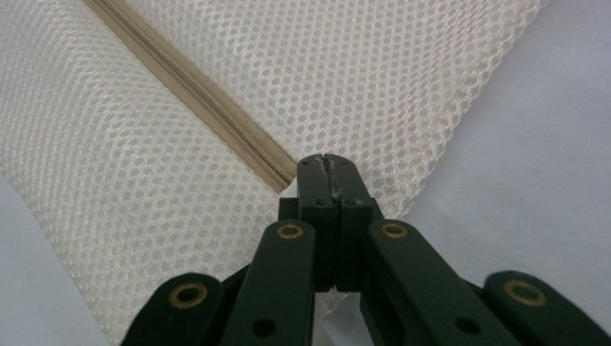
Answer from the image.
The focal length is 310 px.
Question: How far does pixel column 454, row 156 lie from the point of view of this shot?
Answer: 108 millimeters.

Question: Pixel column 311, row 150 is how far from the camera?
Answer: 101 millimeters.

Question: So how far away from us is pixel column 401, row 120 in this picture?
Answer: 98 millimeters.

Question: How far is pixel column 182, row 319 from me, looking through this camera?
Answer: 50 millimeters.

Question: Which of pixel column 561, row 15 or pixel column 415, row 110 is the shorter distance from the camera?
Answer: Pixel column 415, row 110.

Question: Estimate the distance from the camera to pixel column 42, row 212.
Answer: 104 millimeters.

